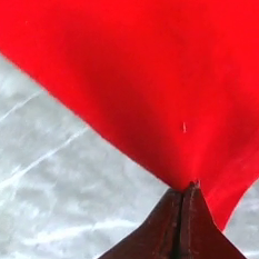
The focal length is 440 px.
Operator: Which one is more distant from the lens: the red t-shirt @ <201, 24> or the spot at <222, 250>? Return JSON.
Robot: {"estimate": "red t-shirt @ <201, 24>"}
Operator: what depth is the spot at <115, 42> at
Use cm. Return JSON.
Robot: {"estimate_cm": 14.1}
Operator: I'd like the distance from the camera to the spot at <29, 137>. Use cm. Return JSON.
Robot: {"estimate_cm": 16.4}
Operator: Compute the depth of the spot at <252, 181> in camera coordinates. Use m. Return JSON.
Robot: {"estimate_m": 0.191}
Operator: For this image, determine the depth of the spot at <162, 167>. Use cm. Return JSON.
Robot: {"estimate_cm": 16.5}
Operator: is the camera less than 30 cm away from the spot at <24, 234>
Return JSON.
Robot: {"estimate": true}
